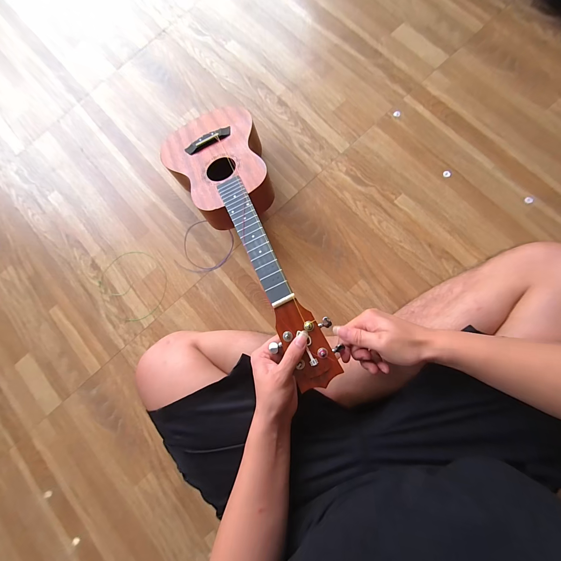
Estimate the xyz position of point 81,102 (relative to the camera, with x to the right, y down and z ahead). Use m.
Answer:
(-0.524, -0.470, 0.687)

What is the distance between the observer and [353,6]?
65.1 centimetres

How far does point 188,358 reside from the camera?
419 mm

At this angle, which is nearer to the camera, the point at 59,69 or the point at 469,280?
the point at 469,280

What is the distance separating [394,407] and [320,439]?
0.386ft

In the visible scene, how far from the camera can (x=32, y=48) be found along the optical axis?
718 millimetres

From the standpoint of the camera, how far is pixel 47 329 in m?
0.60

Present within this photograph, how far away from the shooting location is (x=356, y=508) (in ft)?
0.93

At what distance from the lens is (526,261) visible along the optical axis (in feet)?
1.13

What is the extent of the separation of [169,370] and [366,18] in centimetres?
90.9

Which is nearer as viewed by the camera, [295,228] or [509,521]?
[509,521]

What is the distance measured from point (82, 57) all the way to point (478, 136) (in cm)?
101.9

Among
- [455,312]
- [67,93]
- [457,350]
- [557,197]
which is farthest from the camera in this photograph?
[67,93]

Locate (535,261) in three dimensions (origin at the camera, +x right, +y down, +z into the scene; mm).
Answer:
(329, -25, 335)

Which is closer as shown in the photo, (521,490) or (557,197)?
(521,490)

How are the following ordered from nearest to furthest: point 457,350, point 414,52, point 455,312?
point 457,350 < point 455,312 < point 414,52

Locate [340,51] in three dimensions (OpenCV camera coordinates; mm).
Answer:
(148, -563, 641)

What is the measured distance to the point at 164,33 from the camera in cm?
69.6

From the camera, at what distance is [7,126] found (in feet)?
2.24

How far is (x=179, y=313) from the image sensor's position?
0.58 m

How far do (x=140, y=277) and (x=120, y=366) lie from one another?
0.20 m

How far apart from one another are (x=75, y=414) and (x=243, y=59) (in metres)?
0.94

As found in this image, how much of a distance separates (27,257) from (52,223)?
0.331ft
